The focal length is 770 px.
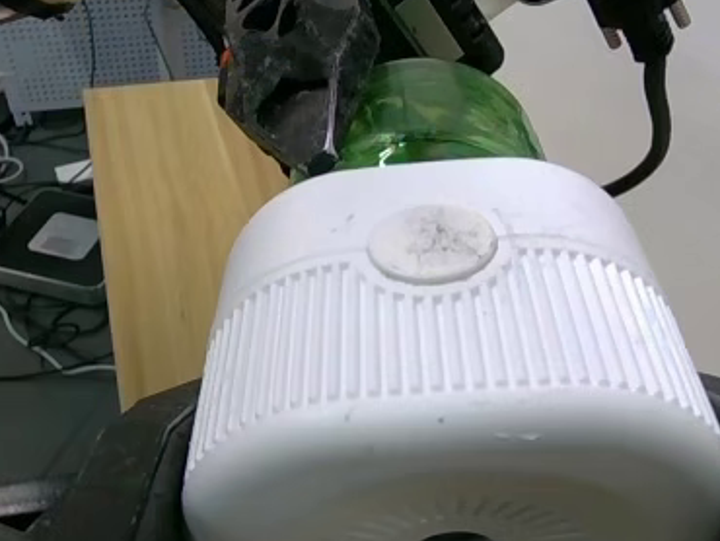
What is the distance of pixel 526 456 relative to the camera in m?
0.062

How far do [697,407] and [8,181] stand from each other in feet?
5.282

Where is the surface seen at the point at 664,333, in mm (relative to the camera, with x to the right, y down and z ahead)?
(29, 6, 72)

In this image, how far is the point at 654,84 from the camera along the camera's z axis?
0.740 ft

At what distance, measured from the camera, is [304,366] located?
0.220 feet

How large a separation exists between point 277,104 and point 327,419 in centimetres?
6.2

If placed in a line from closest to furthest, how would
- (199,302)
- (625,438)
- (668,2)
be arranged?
(625,438) → (668,2) → (199,302)

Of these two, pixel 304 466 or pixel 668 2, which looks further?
pixel 668 2

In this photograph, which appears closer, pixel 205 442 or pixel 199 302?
pixel 205 442

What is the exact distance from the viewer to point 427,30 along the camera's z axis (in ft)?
0.585

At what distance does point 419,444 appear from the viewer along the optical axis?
62 mm

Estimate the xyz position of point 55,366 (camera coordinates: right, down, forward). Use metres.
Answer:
(-0.489, 0.156, 1.223)

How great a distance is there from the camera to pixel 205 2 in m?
0.213

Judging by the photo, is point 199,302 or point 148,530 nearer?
point 148,530

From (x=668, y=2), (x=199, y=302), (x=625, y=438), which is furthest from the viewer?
(x=199, y=302)

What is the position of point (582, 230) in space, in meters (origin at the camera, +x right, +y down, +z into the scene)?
(0.022, -0.004, 0.076)

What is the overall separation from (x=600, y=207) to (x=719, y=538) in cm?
3.5

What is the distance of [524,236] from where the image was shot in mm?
73

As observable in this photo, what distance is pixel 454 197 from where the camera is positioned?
77 mm

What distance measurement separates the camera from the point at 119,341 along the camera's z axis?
1.484 ft

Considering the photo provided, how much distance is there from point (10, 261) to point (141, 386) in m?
0.986

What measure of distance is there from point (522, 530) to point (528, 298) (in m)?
0.022

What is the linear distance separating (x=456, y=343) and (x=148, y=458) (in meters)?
0.032
